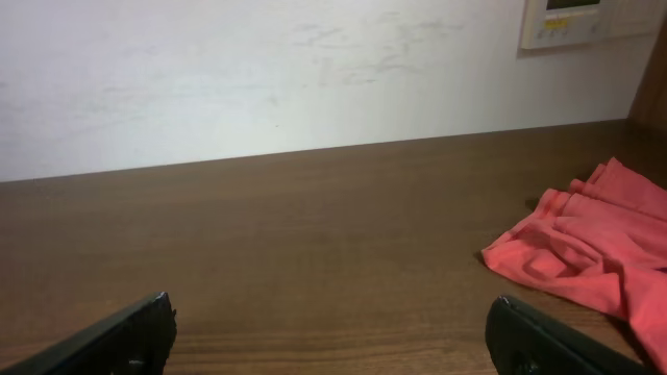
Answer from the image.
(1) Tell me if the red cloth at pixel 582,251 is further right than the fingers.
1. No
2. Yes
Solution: 2
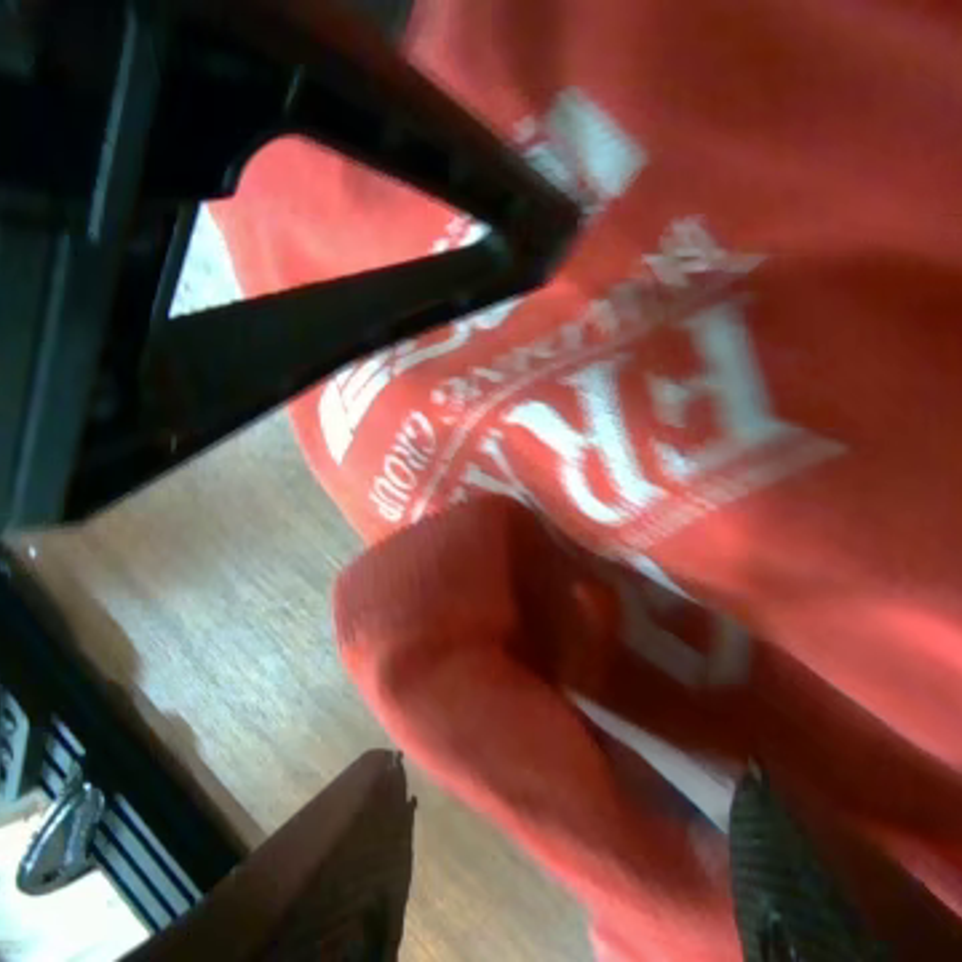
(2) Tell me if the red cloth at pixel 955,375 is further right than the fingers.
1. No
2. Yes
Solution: 2
